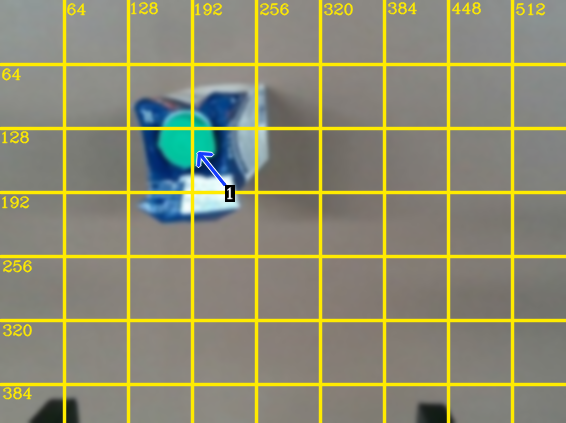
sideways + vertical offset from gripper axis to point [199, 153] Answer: left by 1.7 inches; up by 2.8 inches
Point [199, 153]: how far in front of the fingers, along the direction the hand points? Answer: 7.3 inches
